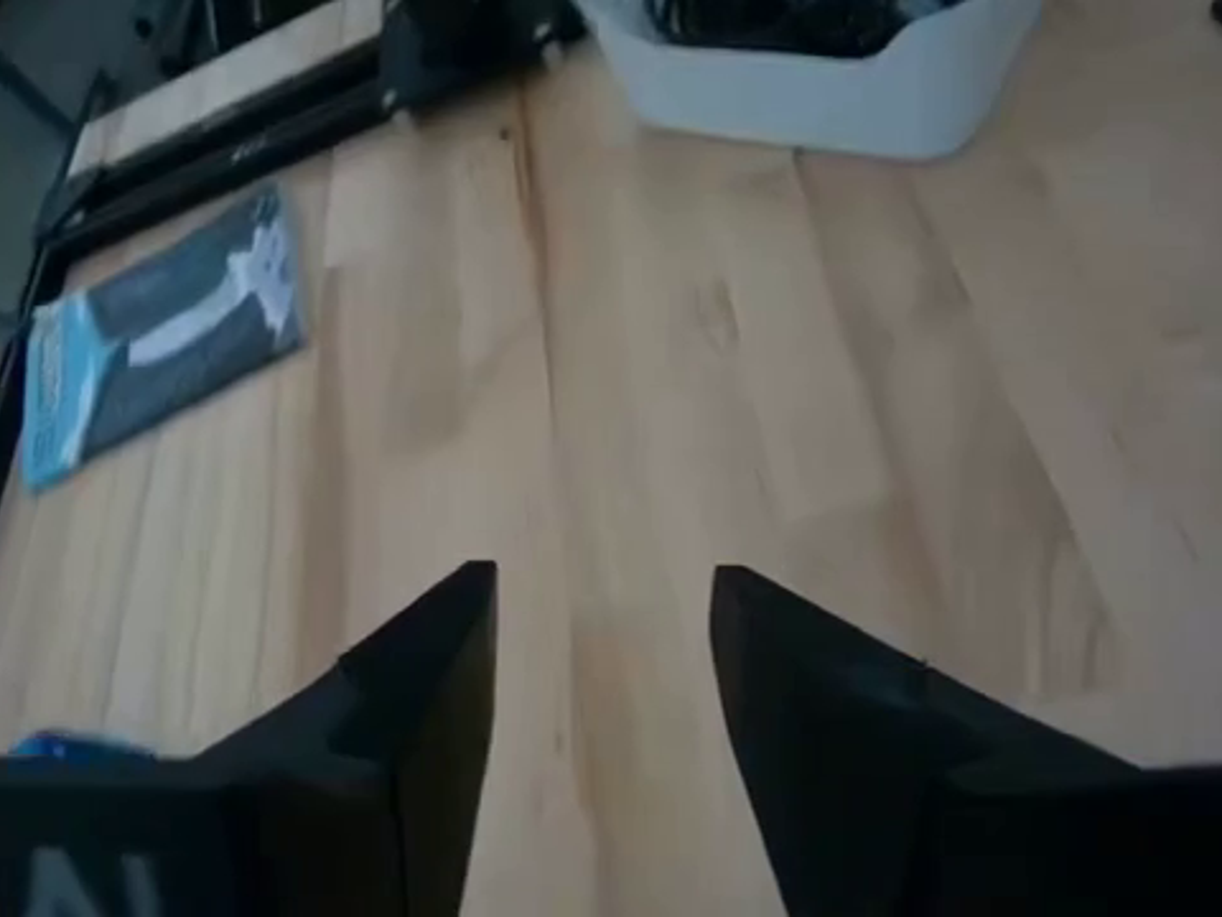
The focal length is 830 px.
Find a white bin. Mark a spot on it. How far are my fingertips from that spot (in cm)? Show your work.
Where the fingertips would meet: pixel (619, 609), depth ≈ 11.0 cm
White bin: pixel (897, 105), depth ≈ 35.8 cm
Forward = object depth − fingertip depth = 35.8 − 11.0 = 24.8 cm
Right of the fingertips ≈ 14.5 cm
Down from the fingertips ≈ -17.7 cm
Distance = √(forward² + right² + down²) = √(24.8² + 14.5² + (-17.7)²) = 33.7 cm
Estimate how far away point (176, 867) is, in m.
0.035
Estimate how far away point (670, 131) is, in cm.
45.3
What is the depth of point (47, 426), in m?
0.542
